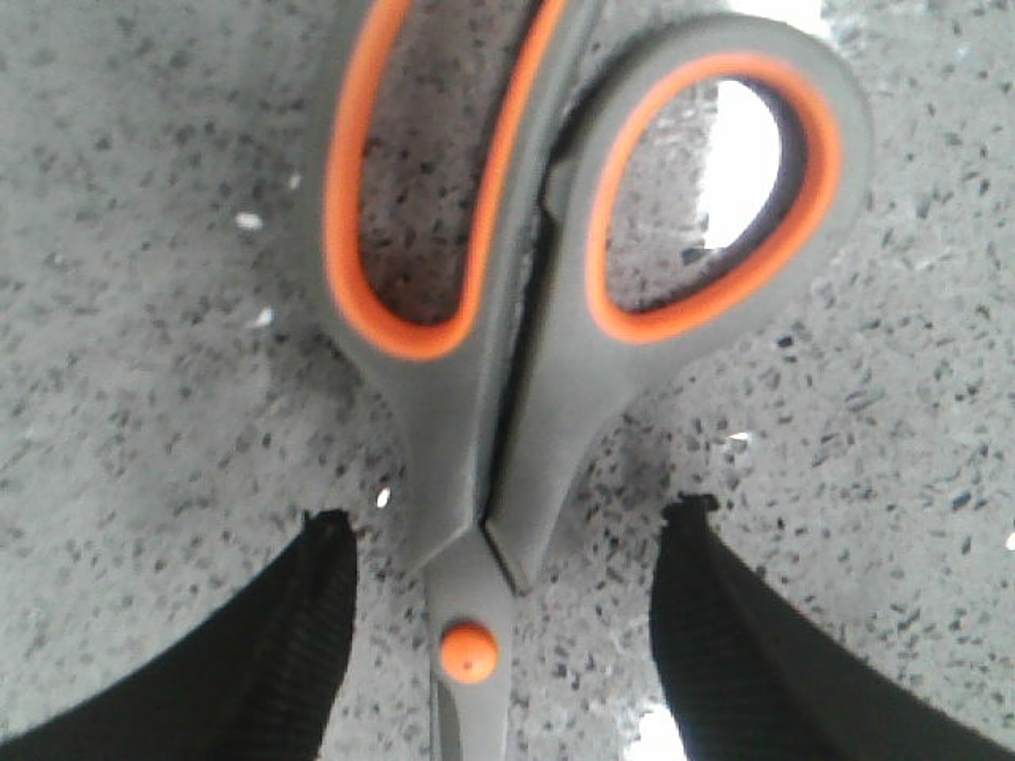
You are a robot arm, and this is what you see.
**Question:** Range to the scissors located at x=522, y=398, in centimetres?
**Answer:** 12.6 cm

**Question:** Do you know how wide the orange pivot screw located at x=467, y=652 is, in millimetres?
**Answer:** 10 mm

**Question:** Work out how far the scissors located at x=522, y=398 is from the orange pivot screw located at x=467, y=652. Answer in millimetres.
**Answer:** 49 mm

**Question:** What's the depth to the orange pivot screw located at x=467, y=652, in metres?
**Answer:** 0.139 m

